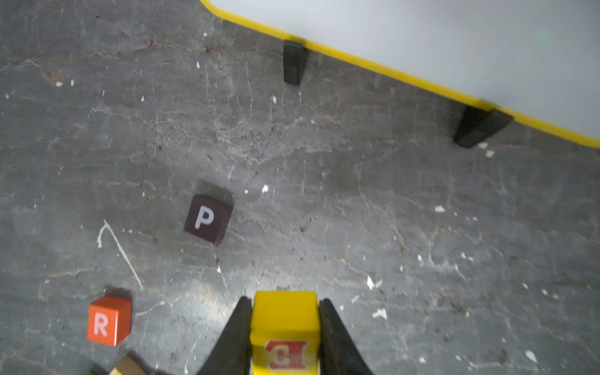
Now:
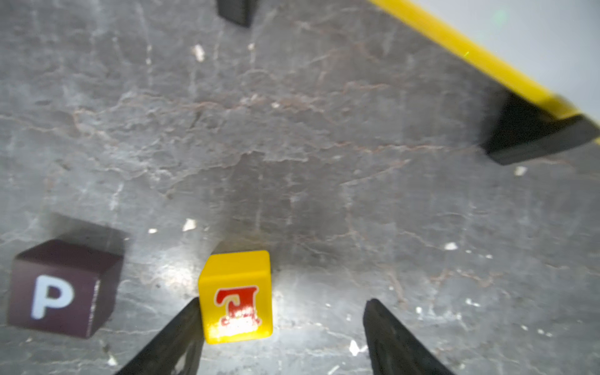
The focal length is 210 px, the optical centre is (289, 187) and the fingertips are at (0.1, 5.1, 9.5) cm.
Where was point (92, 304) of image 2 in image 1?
[221, 221]
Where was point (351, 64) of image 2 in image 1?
[355, 96]
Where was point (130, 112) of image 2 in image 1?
[241, 130]
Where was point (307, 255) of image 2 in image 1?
[333, 210]
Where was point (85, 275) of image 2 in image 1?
[219, 207]
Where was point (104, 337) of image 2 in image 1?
[216, 253]
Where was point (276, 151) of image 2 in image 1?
[313, 146]
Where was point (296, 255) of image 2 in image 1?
[326, 210]
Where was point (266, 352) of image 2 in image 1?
[307, 277]
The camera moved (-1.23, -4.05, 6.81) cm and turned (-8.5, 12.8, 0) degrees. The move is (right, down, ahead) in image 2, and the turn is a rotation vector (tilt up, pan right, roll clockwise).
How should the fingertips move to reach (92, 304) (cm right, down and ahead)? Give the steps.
Same point in image 1: (221, 221)
Lens distortion: small
Without the rotation = (221, 221) rotated by (8.5, -12.8, 0) degrees = (165, 191)
Disparity in y = 191 − 304 = -113 px
Pixels from centre = 191 − 187 = 4 px
Depth = (focal length × move down − pixels from centre × move ahead) / disparity = (210 × (-4.05) − 4 × 6.81) / (-113) = (-850.5 − 27.24) / (-113) = -877.74 / (-113) = 7.8 cm
Right of the camera ≈ -7.3 cm
Down from the camera ≈ 4.1 cm
From the fingertips = (right, down, depth) − fingertips = (-7.3, 4.1, 7.8) − (0.1, 5.1, 9.5) = (-7.4, -1.0, -1.7) cm
Is that point where the fingertips would close? no
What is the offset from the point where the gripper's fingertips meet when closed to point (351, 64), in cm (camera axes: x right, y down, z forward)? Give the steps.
Same point in image 1: (355, 96)
Lens distortion: small
Without the rotation = (355, 96) rotated by (8.5, -12.8, 0) degrees = (309, 61)
Disparity in x = 309 − 351 = -42 px
Pixels from centre = 309 − 289 = 20 px
Depth = (focal length × move right − pixels from centre × move ahead) / disparity = (210 × (-1.23) − 20 × 6.81) / (-42) = (-258.3 − 136.2) / (-42) = -394.5 / (-42) = 9.4 cm
Right of the camera ≈ 2.8 cm
Down from the camera ≈ -5.1 cm
From the fingertips = (right, down, depth) − fingertips = (2.8, -5.1, 9.4) − (0.1, 5.1, 9.5) = (2.7, -10.2, -0.1) cm
Is that point where the fingertips would close? no
